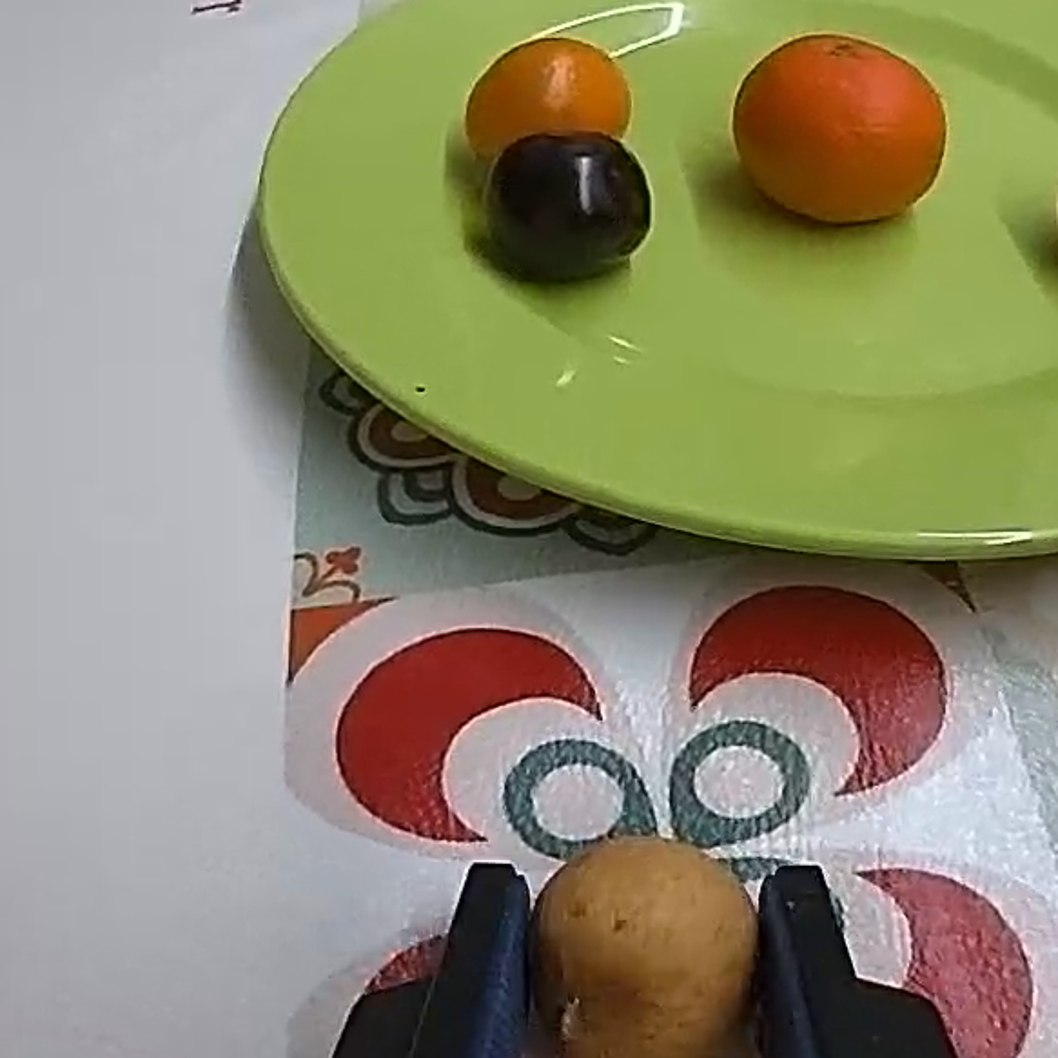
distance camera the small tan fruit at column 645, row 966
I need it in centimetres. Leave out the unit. 10.5
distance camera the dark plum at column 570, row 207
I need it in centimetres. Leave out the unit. 17.7
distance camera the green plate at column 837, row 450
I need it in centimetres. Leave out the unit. 15.4
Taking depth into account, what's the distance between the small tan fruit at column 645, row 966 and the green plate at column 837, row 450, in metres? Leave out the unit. 0.080
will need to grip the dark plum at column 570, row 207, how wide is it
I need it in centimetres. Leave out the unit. 2.8
